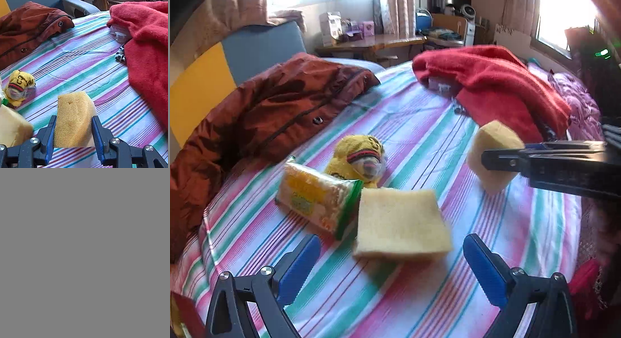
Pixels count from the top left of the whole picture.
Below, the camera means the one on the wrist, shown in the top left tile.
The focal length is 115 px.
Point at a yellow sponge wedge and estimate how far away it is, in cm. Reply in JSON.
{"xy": [74, 116], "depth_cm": 9.9}
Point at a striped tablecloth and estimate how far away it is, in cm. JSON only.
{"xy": [75, 62], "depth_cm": 24.1}
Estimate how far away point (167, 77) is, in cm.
12.1
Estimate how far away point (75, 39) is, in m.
0.286
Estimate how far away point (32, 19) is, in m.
0.278
